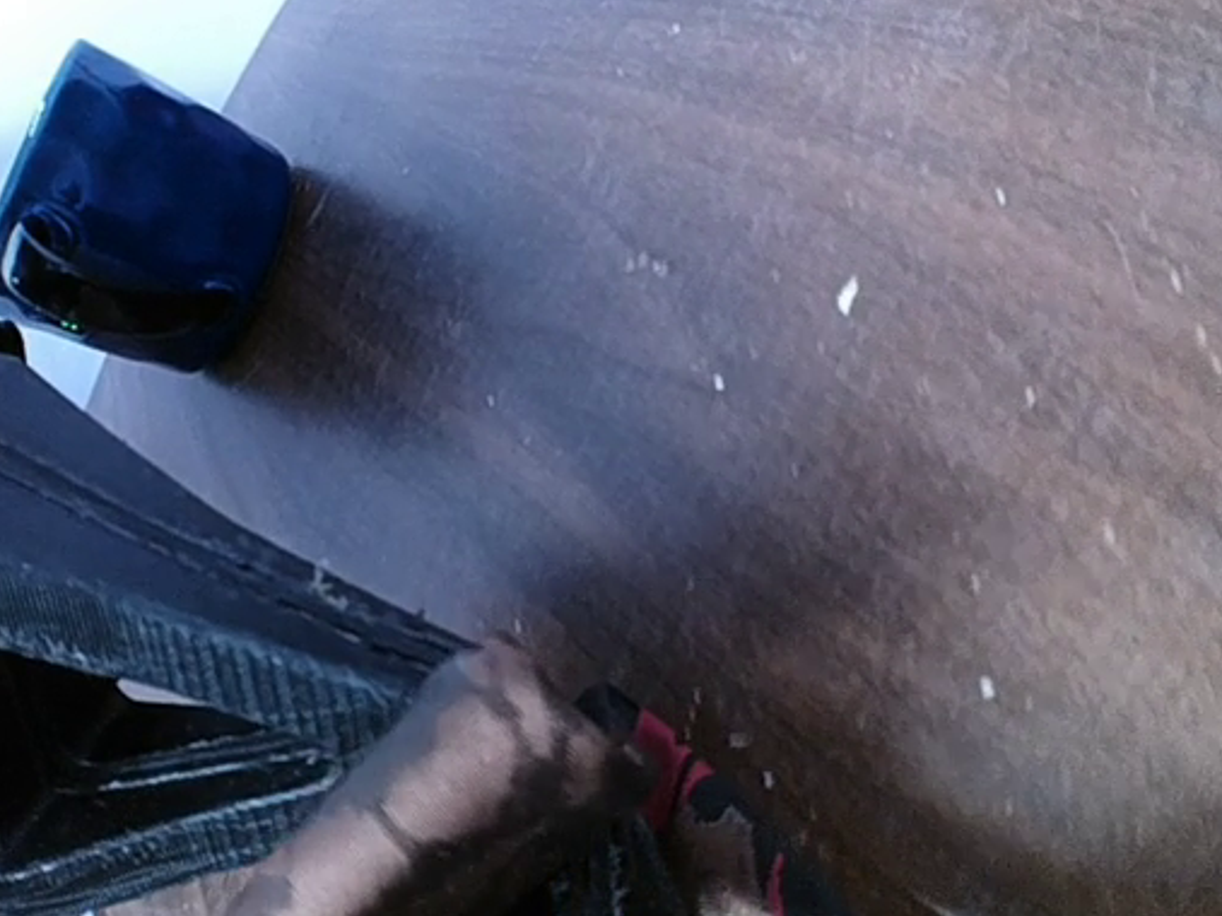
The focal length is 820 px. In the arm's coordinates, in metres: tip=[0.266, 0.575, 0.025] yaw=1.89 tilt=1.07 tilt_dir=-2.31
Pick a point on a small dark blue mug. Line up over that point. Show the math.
Small dark blue mug: at (136, 235)
Spot straight below the gripper: (590, 839)
Offset right in the image ≈ -0.123 m
Offset up in the image ≈ 0.138 m
Image right, in the arm's axes = (cos(yaw), sin(yaw)) = (cos(1.89), sin(1.89)) = (-0.314, 0.949)
Image up, in the arm's axes = (-sin(yaw), cos(yaw)) = (-0.949, -0.314)
Move = offset right × image right + offset up × image up = -0.123 × (-0.314, 0.949) + 0.138 × (-0.949, -0.314) = (-0.092, -0.160) m
Goal = tip + move = (0.266, 0.575) + (-0.092, -0.160) = (0.174, 0.415) m
Distance to move = √((-0.092)² + (-0.160)²) = 0.185 m
Lined up already (within 0.02 m)? 0.185 ≥ 0.02, so no
